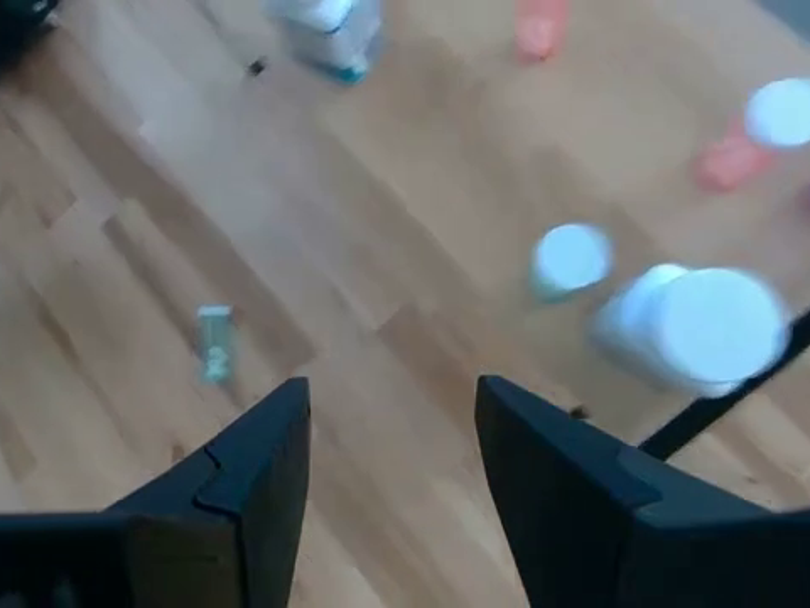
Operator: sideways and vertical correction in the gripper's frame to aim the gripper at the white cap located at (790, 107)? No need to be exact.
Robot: right by 16 centimetres, up by 5 centimetres
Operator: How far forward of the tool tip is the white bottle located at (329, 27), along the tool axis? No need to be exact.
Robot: 19 centimetres
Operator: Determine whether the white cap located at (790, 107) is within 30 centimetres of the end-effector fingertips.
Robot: yes
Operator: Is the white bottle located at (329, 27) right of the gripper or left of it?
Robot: left
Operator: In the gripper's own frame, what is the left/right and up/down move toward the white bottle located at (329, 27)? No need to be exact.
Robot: left by 2 centimetres, up by 9 centimetres
